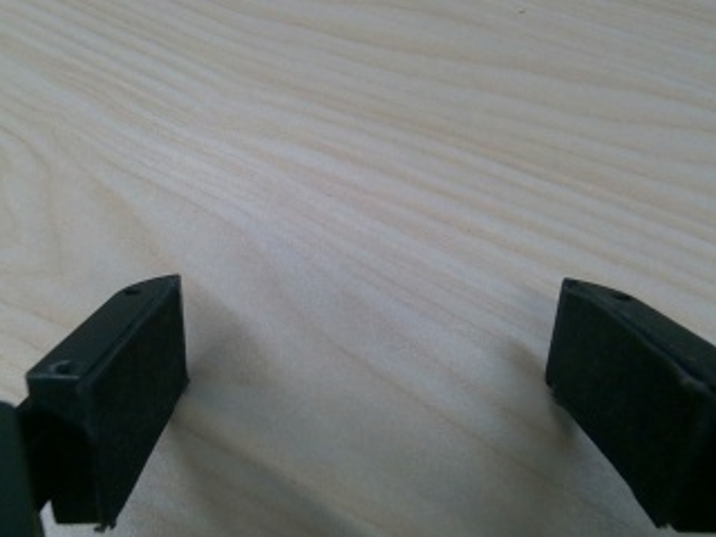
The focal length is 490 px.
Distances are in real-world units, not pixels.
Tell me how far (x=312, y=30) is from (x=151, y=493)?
0.469 ft

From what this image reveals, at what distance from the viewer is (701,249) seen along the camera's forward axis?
0.414 feet

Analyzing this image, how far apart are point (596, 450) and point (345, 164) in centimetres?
8.8

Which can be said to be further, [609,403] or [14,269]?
[14,269]

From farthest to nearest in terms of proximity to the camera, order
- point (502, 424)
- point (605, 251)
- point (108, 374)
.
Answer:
point (605, 251), point (502, 424), point (108, 374)

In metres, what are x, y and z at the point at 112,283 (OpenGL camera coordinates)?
(-0.058, -0.003, -0.110)

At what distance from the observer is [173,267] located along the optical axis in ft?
0.37

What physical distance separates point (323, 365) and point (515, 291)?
0.05 meters

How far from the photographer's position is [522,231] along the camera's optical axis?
0.12 metres

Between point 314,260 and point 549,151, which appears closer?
point 314,260

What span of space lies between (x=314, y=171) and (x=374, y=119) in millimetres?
26

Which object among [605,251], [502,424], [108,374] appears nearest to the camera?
[108,374]

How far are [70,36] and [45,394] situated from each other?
0.14 metres

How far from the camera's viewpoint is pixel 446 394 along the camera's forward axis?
4.06 inches

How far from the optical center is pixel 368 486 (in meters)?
0.09

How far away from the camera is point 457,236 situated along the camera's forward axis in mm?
123

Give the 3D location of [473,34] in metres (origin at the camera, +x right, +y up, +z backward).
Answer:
(0.038, 0.077, -0.163)

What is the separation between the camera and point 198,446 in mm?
94

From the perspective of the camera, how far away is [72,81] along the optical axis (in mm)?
142

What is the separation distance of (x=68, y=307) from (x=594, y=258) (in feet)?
0.41

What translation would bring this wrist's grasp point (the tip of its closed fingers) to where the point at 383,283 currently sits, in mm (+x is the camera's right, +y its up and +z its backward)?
(6, 3, -2)

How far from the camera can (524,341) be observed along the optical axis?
0.362 feet

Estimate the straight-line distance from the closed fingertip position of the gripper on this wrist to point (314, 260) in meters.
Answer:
0.01

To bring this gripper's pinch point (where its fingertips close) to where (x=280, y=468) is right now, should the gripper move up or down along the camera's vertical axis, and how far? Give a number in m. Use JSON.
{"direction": "down", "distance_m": 0.032}

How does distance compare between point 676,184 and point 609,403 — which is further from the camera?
point 676,184

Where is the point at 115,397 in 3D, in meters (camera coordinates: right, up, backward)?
(-0.032, -0.017, -0.061)

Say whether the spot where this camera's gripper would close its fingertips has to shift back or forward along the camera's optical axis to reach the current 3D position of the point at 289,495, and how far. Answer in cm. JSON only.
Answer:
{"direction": "back", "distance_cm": 2.2}
